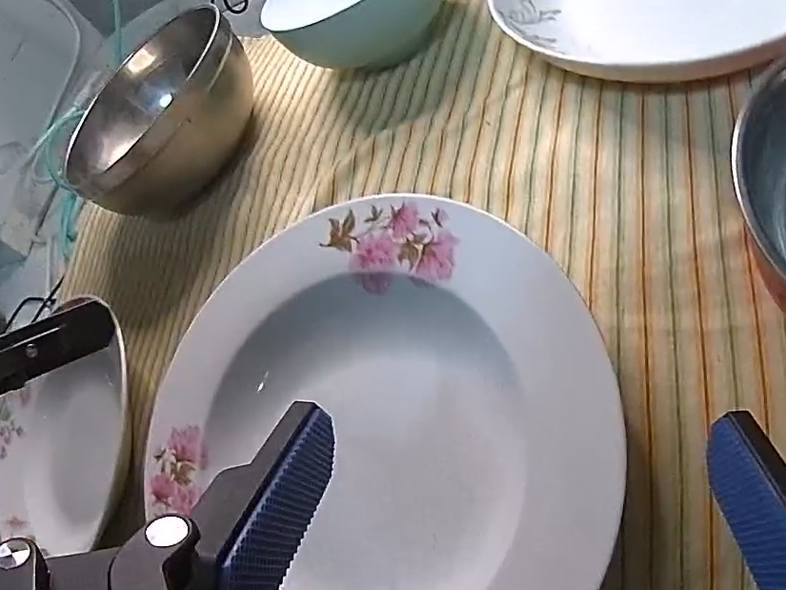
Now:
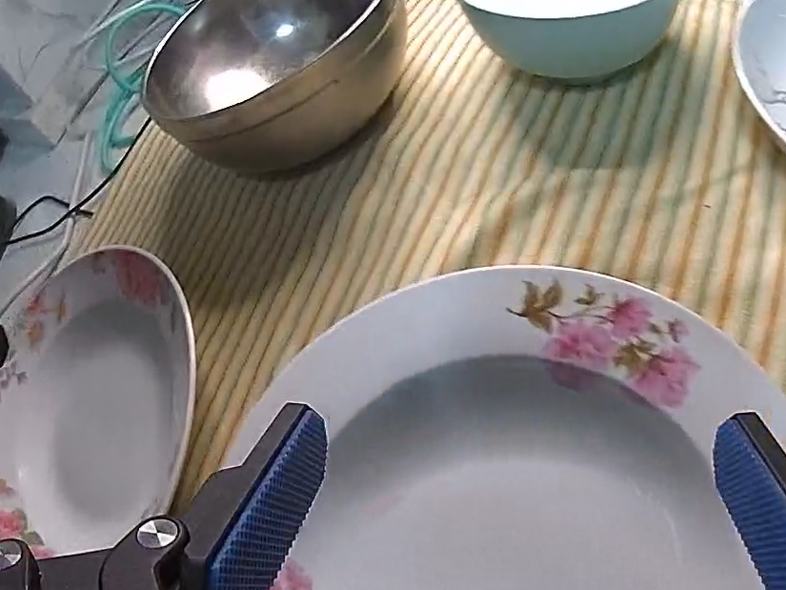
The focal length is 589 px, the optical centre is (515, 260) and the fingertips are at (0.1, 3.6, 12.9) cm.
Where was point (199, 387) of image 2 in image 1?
[135, 388]
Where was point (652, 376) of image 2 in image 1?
[427, 260]
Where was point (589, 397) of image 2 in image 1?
[392, 297]
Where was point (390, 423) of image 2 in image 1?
[252, 366]
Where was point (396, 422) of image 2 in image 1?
[256, 364]
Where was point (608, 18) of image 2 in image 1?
[371, 1]
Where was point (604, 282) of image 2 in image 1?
[384, 200]
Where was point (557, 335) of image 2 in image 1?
[356, 251]
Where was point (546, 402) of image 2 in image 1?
[361, 311]
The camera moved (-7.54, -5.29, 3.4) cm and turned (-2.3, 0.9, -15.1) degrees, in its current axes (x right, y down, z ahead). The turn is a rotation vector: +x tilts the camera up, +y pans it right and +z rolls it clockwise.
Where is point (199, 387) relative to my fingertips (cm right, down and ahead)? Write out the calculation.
In image 1: (135, 388)
Lens distortion: too large to triangulate
Estimated depth ≈ 23.4 cm
Right of the camera ≈ -14.3 cm
Down from the camera ≈ 5.8 cm
Offset = (right, down, depth) - fingertips = (-14.3, 5.8, 23.4) - (0.1, 3.6, 12.9) = (-14.4, 2.2, 10.5) cm
If I closed now, would that point be between the fingertips? no
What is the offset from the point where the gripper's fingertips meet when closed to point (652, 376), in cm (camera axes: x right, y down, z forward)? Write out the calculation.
In image 1: (427, 260)
Lens distortion: small
Without the rotation = (427, 260) rotated by (2.3, -0.9, 15.1) degrees = (424, 212)
Shift in x = 424 - 652 = -228 px
Pixels from centre = 424 - 515 = -91 px
Depth = (focal length × move right - pixels from centre × move ahead) / shift = (589 × (-7.54) - (-91) × 3.4) / (-228) = (-4441.06 - (-309.4)) / (-228) = -4131.66 / (-228) = 18.1 cm
Right of the camera ≈ 4.3 cm
Down from the camera ≈ 3.7 cm
Offset = (right, down, depth) - fingertips = (4.3, 3.7, 18.1) - (0.1, 3.6, 12.9) = (4.2, 0.1, 5.2) cm
If I closed now, would that point be between the fingertips? no
